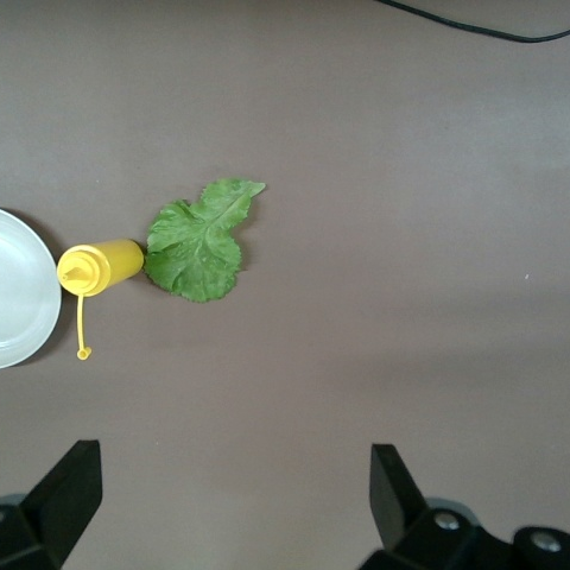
If the image were wrongly displayed as its mirror image, which way would one look from the yellow squeeze bottle at [92, 267] to find the green lettuce leaf, right or left?
=> Left
From the camera's view, if the gripper moved a little rightward, would the space between it and the green lettuce leaf get larger or smaller?
=> Larger
Which way does the yellow squeeze bottle at [92, 267] travel if it's shoved outward, away from the photo's middle, left or right?
=> Left
